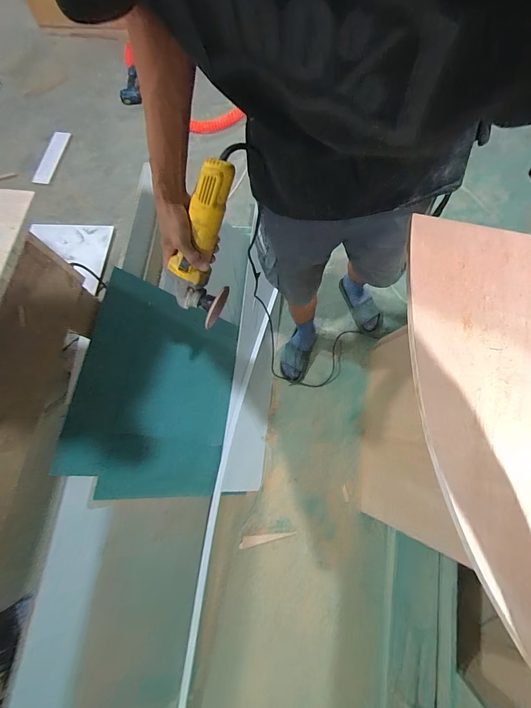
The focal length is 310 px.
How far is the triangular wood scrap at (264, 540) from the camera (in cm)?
111.5
